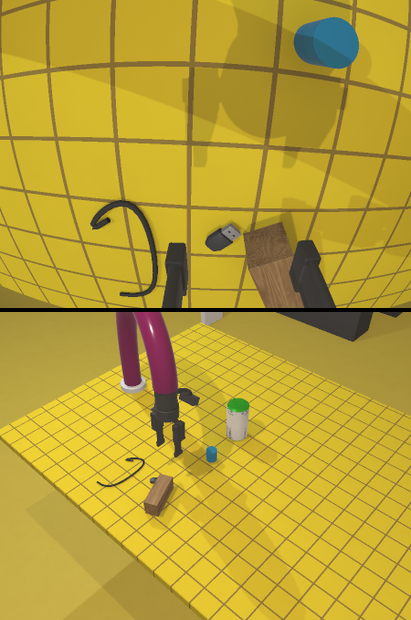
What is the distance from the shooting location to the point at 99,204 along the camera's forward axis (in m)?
0.219

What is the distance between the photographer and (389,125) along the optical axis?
7.06 inches

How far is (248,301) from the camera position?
0.273 metres

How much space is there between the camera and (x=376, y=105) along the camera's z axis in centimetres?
17.4

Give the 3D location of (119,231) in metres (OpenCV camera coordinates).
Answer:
(-0.086, 0.077, 0.231)

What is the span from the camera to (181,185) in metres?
0.208

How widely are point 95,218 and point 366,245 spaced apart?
0.976 ft

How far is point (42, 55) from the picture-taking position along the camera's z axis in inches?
6.50

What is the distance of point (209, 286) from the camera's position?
10.24 inches

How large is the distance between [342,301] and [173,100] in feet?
1.154

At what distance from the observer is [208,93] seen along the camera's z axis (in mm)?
177

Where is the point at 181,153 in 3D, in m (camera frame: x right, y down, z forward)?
(-0.018, -0.001, 0.196)

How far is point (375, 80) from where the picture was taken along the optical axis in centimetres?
16.5

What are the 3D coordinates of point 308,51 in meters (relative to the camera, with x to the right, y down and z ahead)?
(0.064, -0.064, 0.137)
